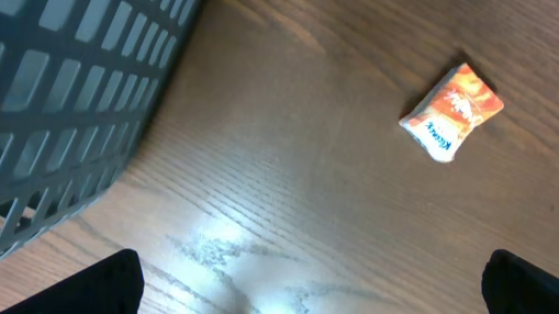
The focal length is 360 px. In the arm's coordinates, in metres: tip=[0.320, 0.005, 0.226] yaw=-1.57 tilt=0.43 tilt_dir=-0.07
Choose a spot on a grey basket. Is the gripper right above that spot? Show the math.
Grey basket: at (78, 11)
Where the gripper would land: (301, 172)
Error right in the picture: about -0.097 m
Error up in the picture: about 0.087 m
Picture right, in the arm's axes = (cos(yaw), sin(yaw)) = (cos(-1.57), sin(-1.57)) = (0.001, -1.000)
Picture up, in the arm's axes = (-sin(yaw), cos(yaw)) = (1.000, 0.001)
Move = error right * picture right + error up * picture up = -0.097 * (0.001, -1.000) + 0.087 * (1.000, 0.001) = (0.087, 0.097) m
Target = tip + move = (0.320, 0.005) + (0.087, 0.097) = (0.407, 0.102) m
Length of the move = sqrt(0.087^2 + 0.097^2) = 0.130 m
Lined up (within 0.02 m)? 0.130 >= 0.02, so no
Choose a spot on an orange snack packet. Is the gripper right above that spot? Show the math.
Orange snack packet: at (460, 103)
Where the gripper would land: (301, 172)
Error right in the picture: about 0.133 m
Error up in the picture: about 0.062 m
Picture right, in the arm's axes = (cos(yaw), sin(yaw)) = (cos(-1.57), sin(-1.57)) = (0.001, -1.000)
Picture up, in the arm's axes = (-sin(yaw), cos(yaw)) = (1.000, 0.001)
Move = error right * picture right + error up * picture up = 0.133 * (0.001, -1.000) + 0.062 * (1.000, 0.001) = (0.062, -0.133) m
Target = tip + move = (0.320, 0.005) + (0.062, -0.133) = (0.382, -0.128) m
Length of the move = sqrt(0.062^2 + (-0.133)^2) = 0.147 m
Lined up (within 0.02 m)? 0.147 >= 0.02, so no
